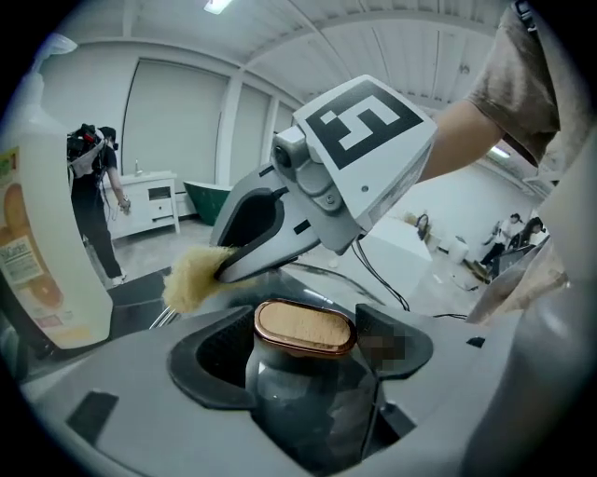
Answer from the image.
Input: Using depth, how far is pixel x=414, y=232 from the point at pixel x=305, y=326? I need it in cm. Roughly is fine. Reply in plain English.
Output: I get 214 centimeters.
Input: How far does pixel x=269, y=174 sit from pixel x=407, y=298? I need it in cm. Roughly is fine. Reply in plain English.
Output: It comes to 151 centimeters.
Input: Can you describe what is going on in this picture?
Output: This is a wide-angle view of a bright indoor room with white walls, where someone's arm reaches in beside a white hand-held gripper with a black-and-white marker on it. A large pale bottle stands on the left, and a dark object with a tan top is in the foreground. Other people, a white cabinet and a green tub can be seen in the background.
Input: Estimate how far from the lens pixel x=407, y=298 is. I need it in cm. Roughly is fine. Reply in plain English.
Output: I'd say 108 centimeters.
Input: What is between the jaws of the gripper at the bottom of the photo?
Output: A dark, shiny object with a tan oval top and a copper-coloured rim is between the jaws.
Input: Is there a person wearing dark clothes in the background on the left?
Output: Yes, a person in dark clothes is standing in the background on the left.
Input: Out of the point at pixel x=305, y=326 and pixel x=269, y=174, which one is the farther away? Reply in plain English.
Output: That's pixel x=269, y=174.
